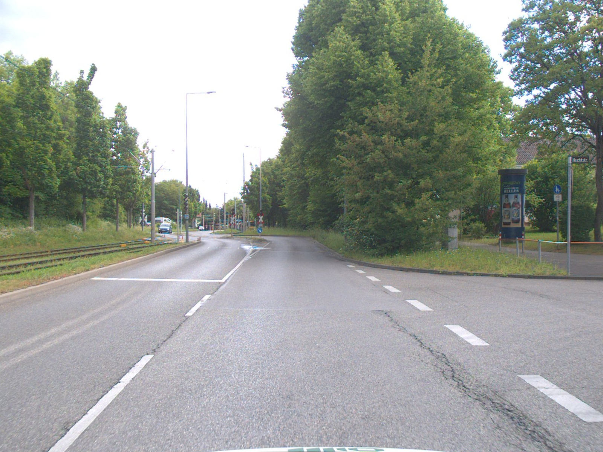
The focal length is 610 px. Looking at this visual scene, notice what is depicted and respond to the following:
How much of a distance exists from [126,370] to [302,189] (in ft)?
174

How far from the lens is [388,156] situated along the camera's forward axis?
26330mm

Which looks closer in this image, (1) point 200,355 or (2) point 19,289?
(1) point 200,355

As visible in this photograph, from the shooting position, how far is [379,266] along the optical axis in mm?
23228

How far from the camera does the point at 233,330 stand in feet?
29.0

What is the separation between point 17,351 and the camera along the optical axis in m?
7.38

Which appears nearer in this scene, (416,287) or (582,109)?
(416,287)

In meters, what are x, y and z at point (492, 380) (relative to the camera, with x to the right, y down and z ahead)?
(1.89, 1.46, 6.04)

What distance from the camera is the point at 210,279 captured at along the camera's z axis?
17.0 metres

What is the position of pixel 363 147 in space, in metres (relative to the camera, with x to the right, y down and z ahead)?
(3.21, -3.83, 31.15)

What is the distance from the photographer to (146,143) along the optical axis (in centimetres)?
6894

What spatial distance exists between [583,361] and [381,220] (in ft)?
61.4

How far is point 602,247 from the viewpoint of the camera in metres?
27.5

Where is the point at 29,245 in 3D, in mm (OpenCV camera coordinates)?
(-15681, 1038, 35225)

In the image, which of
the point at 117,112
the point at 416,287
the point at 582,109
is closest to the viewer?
the point at 416,287

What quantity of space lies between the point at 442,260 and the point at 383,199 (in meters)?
4.57

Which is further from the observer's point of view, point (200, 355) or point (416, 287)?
point (416, 287)

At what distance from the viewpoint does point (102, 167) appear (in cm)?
4870

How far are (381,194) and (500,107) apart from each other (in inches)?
1121

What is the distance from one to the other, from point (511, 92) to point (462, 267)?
11214 mm

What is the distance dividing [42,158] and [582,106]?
3059 centimetres

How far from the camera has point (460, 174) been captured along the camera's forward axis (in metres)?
24.4

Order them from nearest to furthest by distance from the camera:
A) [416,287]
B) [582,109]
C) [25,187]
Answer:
[416,287] < [582,109] < [25,187]
